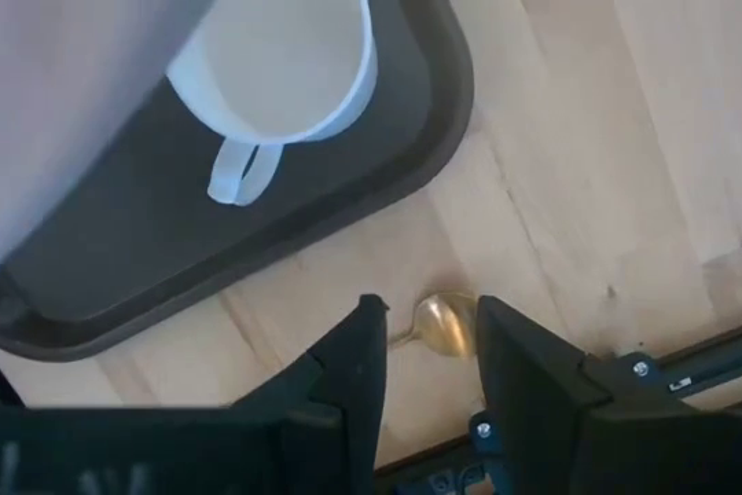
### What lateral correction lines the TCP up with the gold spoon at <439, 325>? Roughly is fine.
Right: 2 centimeters

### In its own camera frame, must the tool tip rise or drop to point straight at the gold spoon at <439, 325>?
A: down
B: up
A

